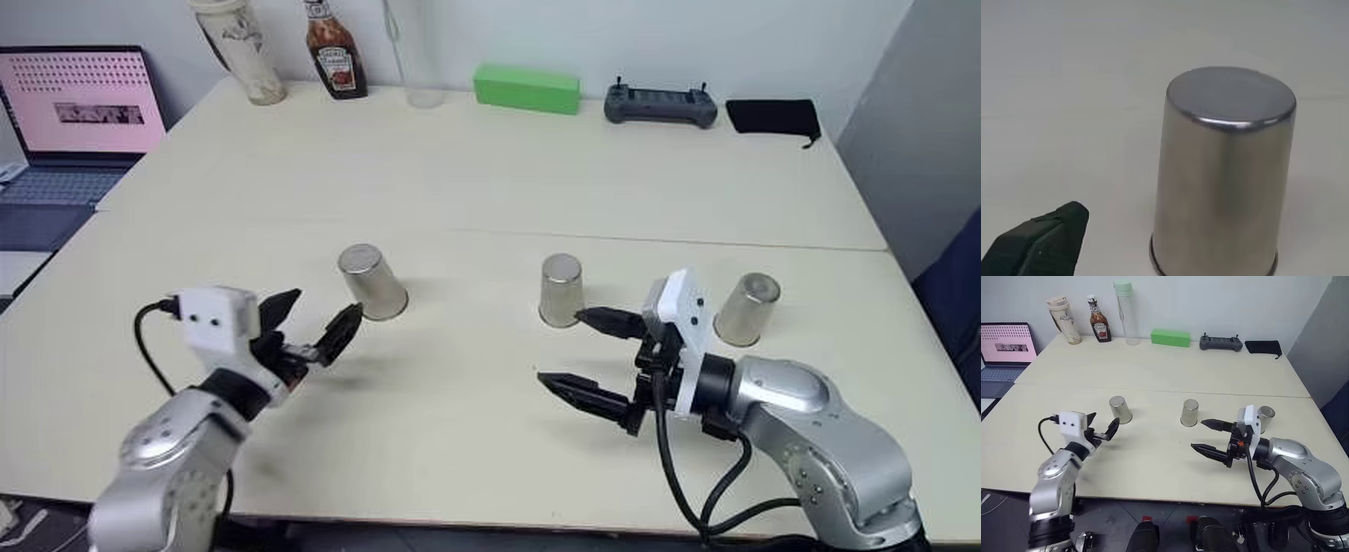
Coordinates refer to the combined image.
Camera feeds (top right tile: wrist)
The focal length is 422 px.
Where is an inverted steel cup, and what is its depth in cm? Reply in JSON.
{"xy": [1222, 187], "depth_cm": 16.7}
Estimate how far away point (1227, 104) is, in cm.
16.6
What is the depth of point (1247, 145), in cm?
15.9
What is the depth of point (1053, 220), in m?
0.09
